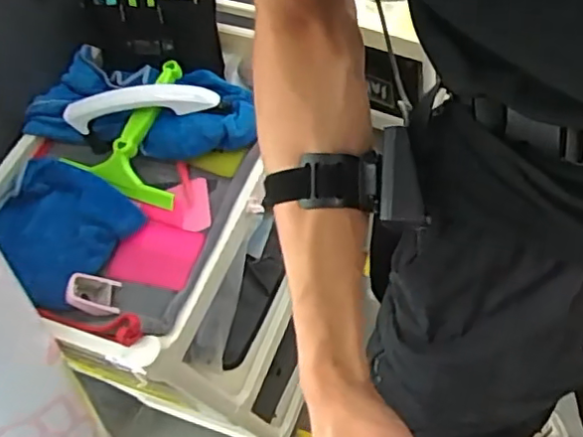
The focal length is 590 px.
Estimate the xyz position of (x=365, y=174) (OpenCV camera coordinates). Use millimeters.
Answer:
(52, -30, 400)

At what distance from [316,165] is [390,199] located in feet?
0.18

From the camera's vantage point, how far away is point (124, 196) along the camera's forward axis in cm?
75.7

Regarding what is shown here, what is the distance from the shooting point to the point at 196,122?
0.76m

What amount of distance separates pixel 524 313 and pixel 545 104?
0.569 ft

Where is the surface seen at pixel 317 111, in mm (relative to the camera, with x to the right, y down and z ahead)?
(18, -70, 388)

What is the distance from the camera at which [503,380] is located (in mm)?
493

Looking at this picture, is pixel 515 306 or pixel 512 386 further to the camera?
pixel 512 386

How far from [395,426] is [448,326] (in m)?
0.15

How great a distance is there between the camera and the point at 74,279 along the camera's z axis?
0.69 meters

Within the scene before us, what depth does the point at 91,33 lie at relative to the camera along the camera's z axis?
873mm

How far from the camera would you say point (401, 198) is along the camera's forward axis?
1.262ft

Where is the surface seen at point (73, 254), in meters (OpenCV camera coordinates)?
(-0.239, 0.039, 0.721)

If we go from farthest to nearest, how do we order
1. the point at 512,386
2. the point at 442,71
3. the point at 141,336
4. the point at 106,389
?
the point at 106,389 > the point at 141,336 > the point at 512,386 > the point at 442,71

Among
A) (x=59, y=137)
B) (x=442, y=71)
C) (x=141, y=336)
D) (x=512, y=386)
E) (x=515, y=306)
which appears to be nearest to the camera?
(x=442, y=71)

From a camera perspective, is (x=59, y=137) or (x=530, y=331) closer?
(x=530, y=331)

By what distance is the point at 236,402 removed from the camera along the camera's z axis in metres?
0.93

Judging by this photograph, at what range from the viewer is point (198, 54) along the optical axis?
0.83 metres

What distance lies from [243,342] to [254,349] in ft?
0.09

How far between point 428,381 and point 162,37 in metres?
0.56

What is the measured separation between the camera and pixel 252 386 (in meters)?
0.96

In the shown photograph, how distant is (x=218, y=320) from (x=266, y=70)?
2.073ft

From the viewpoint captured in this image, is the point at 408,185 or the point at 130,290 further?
the point at 130,290
